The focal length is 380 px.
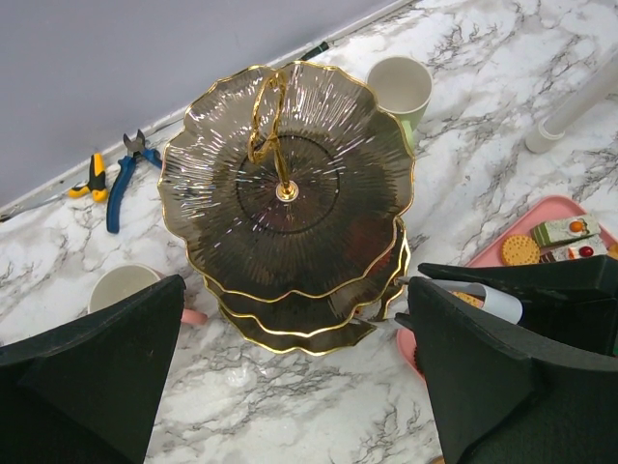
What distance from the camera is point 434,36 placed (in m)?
0.586

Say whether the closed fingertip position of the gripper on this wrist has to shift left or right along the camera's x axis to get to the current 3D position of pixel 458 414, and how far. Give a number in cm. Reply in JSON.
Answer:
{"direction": "right", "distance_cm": 4.6}

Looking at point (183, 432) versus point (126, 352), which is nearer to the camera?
point (126, 352)

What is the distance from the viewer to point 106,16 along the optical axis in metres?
0.407

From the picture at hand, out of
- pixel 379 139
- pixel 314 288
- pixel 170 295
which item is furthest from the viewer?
pixel 379 139

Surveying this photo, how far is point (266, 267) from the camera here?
25.3 cm

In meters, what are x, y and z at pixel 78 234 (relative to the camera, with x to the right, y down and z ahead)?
(-0.324, -0.003, 0.521)

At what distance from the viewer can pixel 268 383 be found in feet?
1.510

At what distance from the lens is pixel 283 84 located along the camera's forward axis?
261 millimetres

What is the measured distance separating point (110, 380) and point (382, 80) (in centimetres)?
46.8

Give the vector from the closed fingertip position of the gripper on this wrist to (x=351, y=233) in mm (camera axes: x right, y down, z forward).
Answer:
(33, -21, 103)

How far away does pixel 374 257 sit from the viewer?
24.0 cm

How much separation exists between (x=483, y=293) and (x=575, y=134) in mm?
446

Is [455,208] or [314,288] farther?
[455,208]

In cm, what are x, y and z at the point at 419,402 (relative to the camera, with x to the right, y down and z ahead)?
(12.8, 19.7, 44.8)

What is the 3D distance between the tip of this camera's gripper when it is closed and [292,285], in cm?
9.8

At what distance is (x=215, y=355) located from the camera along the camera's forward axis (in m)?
0.471

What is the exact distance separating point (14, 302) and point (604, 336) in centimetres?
62.9

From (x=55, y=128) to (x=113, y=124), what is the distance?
0.234 feet

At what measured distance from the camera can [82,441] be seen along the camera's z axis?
8.4cm

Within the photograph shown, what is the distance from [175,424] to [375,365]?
25.1 cm

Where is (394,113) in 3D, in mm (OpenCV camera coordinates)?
(95, -142, 435)

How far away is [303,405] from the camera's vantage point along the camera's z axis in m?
0.452

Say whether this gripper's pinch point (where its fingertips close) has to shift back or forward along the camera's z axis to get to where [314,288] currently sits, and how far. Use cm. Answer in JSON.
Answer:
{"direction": "forward", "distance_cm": 9.3}

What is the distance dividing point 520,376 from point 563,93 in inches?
24.75

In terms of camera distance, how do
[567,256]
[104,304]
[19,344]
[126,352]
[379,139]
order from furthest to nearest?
1. [567,256]
2. [104,304]
3. [379,139]
4. [126,352]
5. [19,344]
